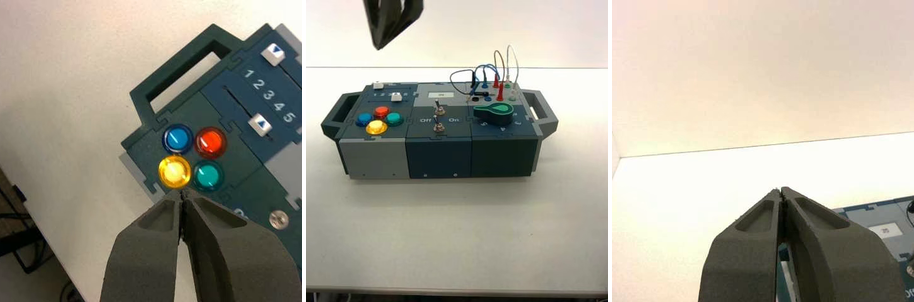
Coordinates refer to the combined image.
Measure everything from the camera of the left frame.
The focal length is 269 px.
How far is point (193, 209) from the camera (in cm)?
11.0
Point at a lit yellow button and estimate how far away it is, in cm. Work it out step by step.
Pixel: (174, 171)
Edges: (158, 171), (191, 171)
Size in pixels = 191 − 158 = 33 px
Real size ≈ 3.4 cm
Distance = focal length × real size ÷ size in pixels = 269 × 3.4 ÷ 33 = 27.7 cm
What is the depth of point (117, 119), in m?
0.380
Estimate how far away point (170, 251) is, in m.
0.075
